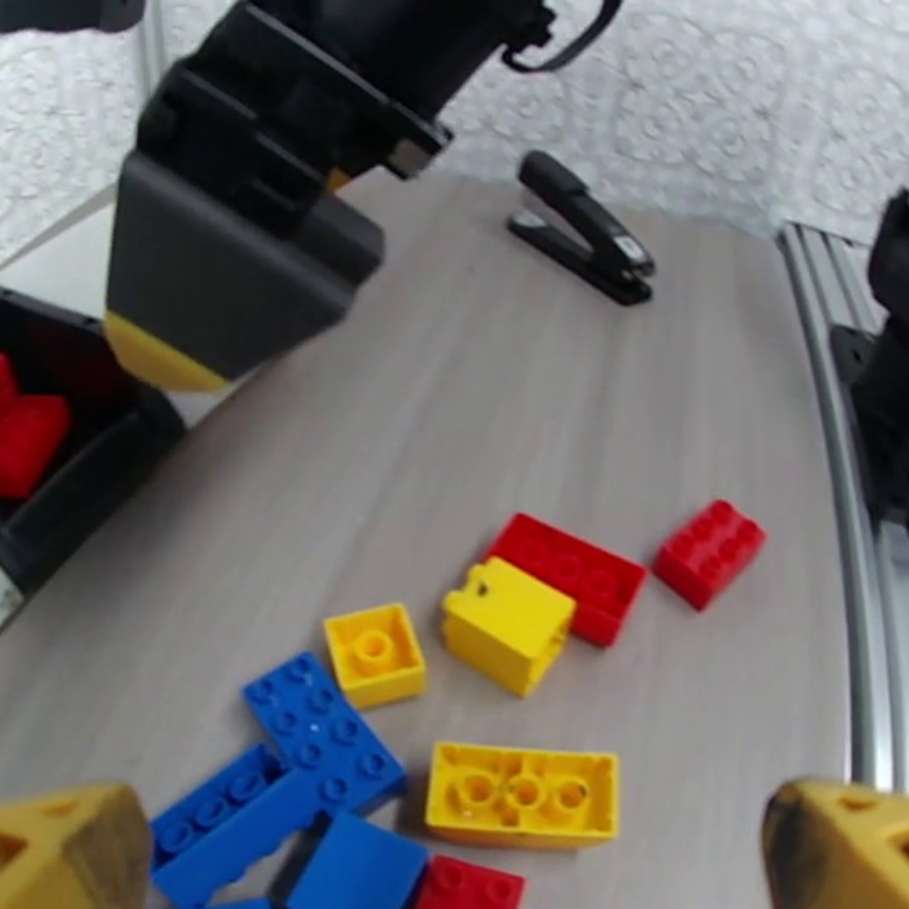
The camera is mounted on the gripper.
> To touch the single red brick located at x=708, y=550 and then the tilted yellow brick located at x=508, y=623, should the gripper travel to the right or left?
left
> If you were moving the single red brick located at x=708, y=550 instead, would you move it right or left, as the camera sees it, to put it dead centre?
left
